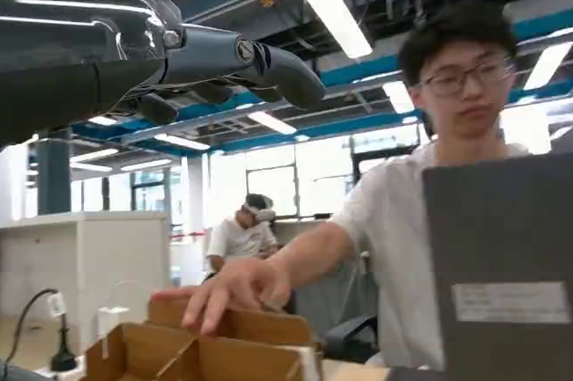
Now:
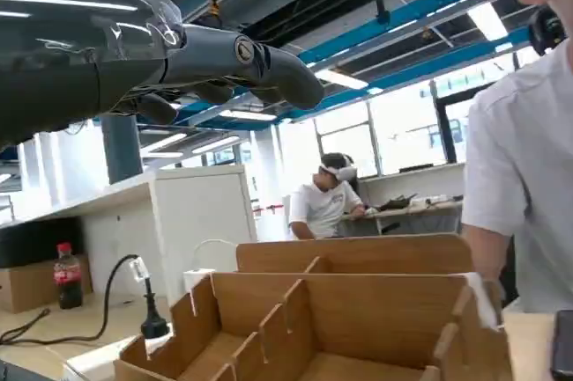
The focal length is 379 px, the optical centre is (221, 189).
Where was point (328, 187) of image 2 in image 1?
[248, 225]
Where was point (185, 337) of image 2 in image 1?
[94, 377]
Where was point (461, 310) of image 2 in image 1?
[291, 376]
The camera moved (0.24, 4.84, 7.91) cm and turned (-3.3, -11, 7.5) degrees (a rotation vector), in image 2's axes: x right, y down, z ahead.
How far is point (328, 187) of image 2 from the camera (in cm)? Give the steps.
Same point in image 1: (248, 225)
Lens distortion: small
With the camera's turn undone = (248, 225) rotated by (3.3, 11, -7.5) degrees = (326, 195)
Shift in y = 195 − 187 = 8 px, too small to triangulate
Depth by eye ≈ 255.4 cm
